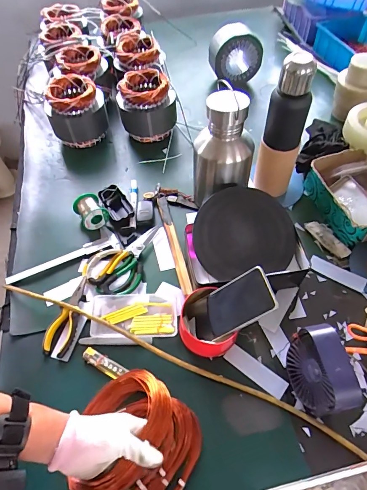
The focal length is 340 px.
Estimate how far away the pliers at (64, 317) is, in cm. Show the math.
Edges: (83, 277), (51, 353)
Actual size across the view ≈ 15.4 cm
Apparent size = √((83 - 51)² + (353 - 277)²) = 82 px
Depth = focal length × actual size / apparent size = 340 × 15.4 / 82 = 63.9 cm
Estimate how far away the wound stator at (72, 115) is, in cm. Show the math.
Edges: (76, 74), (76, 148)
Actual size across the view ≈ 20.1 cm
Apparent size = 148 - 74 = 74 px
Depth = focal length × actual size / apparent size = 340 × 20.1 / 74 = 92.4 cm
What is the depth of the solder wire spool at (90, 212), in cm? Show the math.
Edges: (79, 195), (101, 228)
Actual size across the view ≈ 8.7 cm
Apparent size = √((101 - 79)² + (228 - 195)²) = 40 px
Depth = focal length × actual size / apparent size = 340 × 8.7 / 40 = 73.9 cm
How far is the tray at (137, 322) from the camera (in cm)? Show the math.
Edges: (90, 321), (177, 318)
Actual size across the view ≈ 16.1 cm
Apparent size = √((177 - 90)² + (321 - 318)²) = 87 px
Depth = focal length × actual size / apparent size = 340 × 16.1 / 87 = 62.9 cm
